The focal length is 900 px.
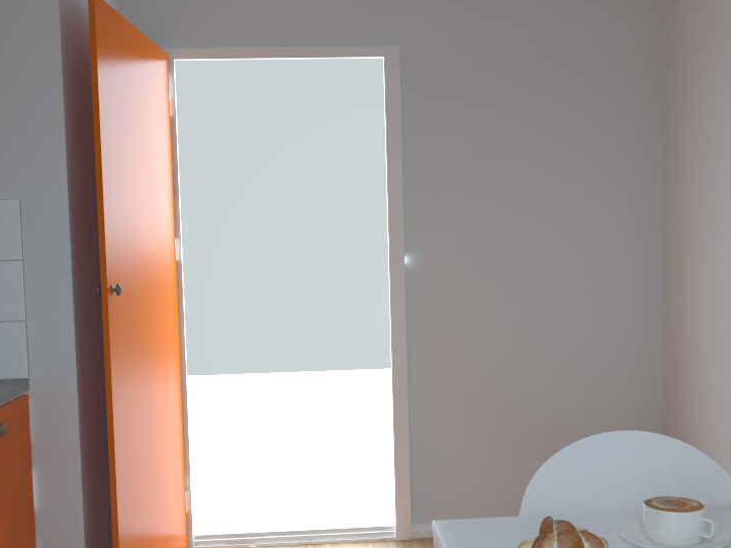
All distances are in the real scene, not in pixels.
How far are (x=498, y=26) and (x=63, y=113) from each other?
1.85 m

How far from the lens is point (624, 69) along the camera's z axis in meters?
3.77

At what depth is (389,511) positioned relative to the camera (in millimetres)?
7825

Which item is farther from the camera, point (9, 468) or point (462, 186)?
point (462, 186)

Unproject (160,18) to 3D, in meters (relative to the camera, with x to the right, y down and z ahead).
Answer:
(-0.83, -1.03, 3.67)

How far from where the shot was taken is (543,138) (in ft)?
12.4

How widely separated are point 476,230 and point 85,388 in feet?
5.63

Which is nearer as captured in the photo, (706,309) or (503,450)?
(706,309)

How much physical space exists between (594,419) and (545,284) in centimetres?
62

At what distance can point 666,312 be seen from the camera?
380cm

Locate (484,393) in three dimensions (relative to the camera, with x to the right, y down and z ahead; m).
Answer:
(0.51, 0.51, 3.78)

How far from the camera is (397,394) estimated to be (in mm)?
3731

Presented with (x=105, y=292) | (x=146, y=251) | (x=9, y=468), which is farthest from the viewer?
(x=146, y=251)

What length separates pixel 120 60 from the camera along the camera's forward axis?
9.79 ft

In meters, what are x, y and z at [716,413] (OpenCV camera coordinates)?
(1.32, 0.52, 3.34)

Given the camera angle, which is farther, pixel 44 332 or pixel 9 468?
pixel 44 332

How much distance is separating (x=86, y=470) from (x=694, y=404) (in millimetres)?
2304

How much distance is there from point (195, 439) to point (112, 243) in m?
8.64

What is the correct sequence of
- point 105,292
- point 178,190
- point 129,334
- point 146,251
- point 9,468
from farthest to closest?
point 178,190 → point 146,251 → point 129,334 → point 105,292 → point 9,468

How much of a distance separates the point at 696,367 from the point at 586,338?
1.56ft

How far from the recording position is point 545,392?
3.80 meters

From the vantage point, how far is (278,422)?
12045mm

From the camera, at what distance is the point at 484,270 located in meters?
3.77
